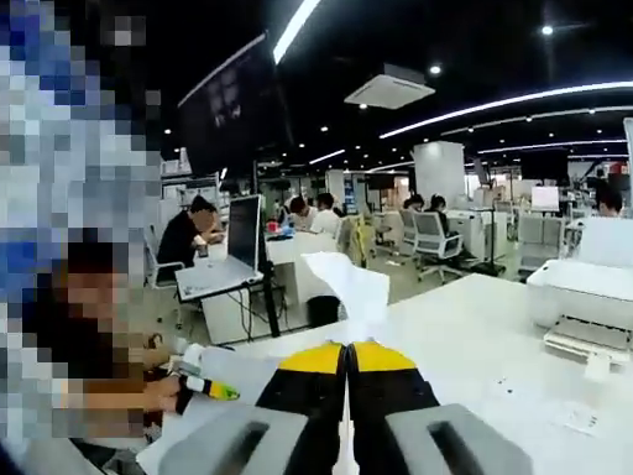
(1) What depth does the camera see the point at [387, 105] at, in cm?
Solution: about 333.7 cm
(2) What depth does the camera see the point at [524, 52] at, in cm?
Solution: about 168.4 cm
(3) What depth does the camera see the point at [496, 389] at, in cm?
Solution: about 34.0 cm
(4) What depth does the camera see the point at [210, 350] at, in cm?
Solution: about 40.6 cm
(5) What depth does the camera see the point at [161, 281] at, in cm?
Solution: about 217.4 cm
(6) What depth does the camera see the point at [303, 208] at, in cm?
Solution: about 345.9 cm
